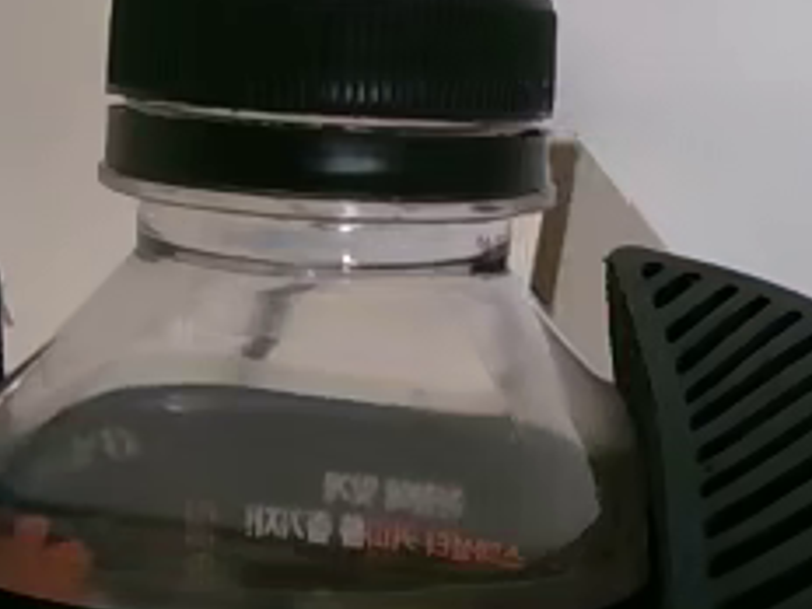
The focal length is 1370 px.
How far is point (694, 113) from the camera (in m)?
0.81
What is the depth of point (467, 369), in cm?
10.2
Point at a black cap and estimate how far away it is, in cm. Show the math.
Location: (348, 47)
Endpoints: (111, 71), (552, 94)
Apparent size = √((552 − 111)² + (94 − 71)²) = 442 px
Actual size ≈ 3.5 cm
Depth = focal length × actual size ÷ apparent size = 1370 × 3.5 ÷ 442 = 10.8 cm
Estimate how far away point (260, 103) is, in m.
0.10
